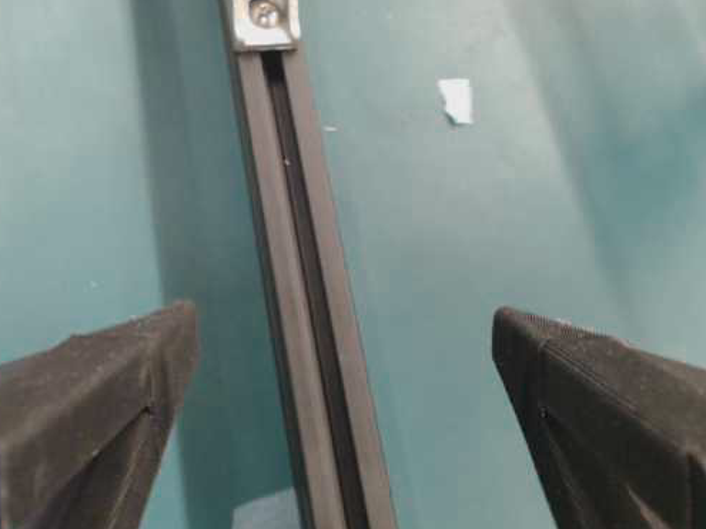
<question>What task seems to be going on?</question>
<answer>The gripper seems to be lined up with its jaws open on either side of a long grooved bar, perhaps to grasp it.</answer>
<question>For the log: distance between the point at column 461, row 428 and the point at column 80, row 19, in millimetres? No need to be exact.</question>
<answer>179 millimetres</answer>
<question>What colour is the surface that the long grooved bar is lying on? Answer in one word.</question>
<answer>Teal</answer>
<question>From the rail near column 314, row 379, how far is the fitting near column 258, row 0, in millimetres? No need to be exact.</question>
<answer>112 millimetres</answer>
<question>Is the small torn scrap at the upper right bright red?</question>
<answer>No, it's white.</answer>
<question>So how far away from us is the fitting near column 258, row 0 in this picture, in millimetres? No need to be exact.</question>
<answer>261 millimetres</answer>
